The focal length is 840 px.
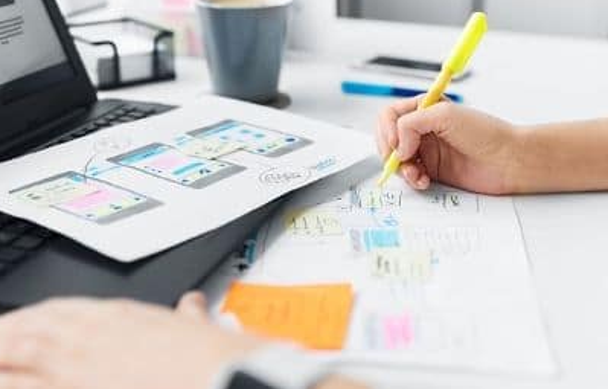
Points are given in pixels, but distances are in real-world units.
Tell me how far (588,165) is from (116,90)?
56cm

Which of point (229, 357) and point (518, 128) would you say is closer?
point (229, 357)

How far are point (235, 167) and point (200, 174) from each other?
3 cm

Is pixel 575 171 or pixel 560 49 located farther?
pixel 560 49

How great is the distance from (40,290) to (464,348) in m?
0.25

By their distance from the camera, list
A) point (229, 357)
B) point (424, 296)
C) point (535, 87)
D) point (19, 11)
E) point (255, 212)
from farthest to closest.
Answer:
point (535, 87) > point (19, 11) > point (255, 212) > point (424, 296) > point (229, 357)

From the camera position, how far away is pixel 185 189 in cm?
64

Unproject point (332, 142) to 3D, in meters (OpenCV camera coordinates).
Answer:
(0.03, -0.05, 0.76)

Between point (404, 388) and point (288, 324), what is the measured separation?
0.32 ft

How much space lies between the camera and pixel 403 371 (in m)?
0.45

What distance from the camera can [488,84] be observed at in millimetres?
1030

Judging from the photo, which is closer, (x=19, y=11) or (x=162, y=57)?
(x=19, y=11)

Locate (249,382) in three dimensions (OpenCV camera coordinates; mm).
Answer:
(-26, 88, 393)

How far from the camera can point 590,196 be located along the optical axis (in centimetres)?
69

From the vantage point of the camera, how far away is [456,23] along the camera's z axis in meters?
3.06

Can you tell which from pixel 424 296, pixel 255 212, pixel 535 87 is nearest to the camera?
pixel 424 296

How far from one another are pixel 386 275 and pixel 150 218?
17 centimetres

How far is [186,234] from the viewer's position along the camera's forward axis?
1.87ft

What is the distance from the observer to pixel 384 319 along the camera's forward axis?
1.65 feet

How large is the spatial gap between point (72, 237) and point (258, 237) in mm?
136

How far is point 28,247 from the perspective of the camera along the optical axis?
55cm

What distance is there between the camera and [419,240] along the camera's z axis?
0.61m

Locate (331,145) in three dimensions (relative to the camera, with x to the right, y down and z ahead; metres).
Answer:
(0.02, -0.04, 0.75)
